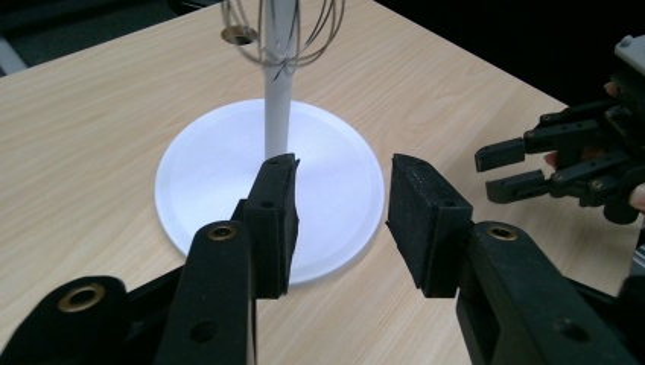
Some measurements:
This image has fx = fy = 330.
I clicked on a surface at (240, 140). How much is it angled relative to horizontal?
About 1 deg.
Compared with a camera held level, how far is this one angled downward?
About 54 deg.
